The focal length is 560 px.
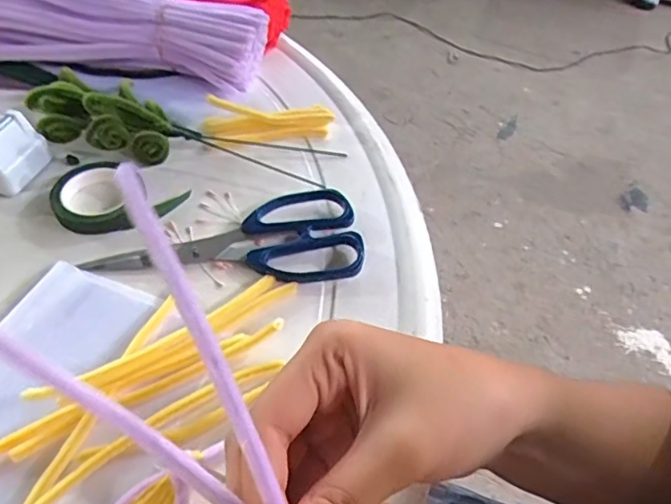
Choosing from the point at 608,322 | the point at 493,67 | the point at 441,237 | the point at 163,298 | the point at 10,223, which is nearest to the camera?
the point at 163,298

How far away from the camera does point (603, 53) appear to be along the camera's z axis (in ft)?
6.41

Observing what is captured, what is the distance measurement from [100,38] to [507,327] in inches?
40.04

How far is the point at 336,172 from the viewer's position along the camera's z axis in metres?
0.42

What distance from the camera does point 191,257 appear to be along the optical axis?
358 mm

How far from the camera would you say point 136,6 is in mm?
459

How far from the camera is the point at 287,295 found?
0.34m

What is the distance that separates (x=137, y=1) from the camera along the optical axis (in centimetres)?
45.8

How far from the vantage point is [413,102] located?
175.4cm

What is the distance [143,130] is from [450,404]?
0.30m

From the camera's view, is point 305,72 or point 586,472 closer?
point 586,472

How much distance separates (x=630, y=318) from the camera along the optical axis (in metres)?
1.27

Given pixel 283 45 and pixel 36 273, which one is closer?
pixel 36 273

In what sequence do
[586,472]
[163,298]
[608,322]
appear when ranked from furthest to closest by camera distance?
[608,322] → [163,298] → [586,472]

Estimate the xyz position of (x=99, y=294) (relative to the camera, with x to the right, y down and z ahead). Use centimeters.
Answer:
(-14.2, 2.5, 33.8)

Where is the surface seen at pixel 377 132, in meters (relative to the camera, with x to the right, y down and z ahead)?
(0.035, -0.097, 0.459)

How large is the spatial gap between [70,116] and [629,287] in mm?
1286

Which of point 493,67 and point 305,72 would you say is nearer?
point 305,72

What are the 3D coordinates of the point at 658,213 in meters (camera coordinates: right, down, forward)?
(0.857, -0.103, 1.495)

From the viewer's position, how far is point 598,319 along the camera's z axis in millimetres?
1272

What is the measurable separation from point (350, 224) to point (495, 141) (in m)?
1.43

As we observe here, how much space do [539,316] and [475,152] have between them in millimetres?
592

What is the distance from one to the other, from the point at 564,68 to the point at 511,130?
403 millimetres
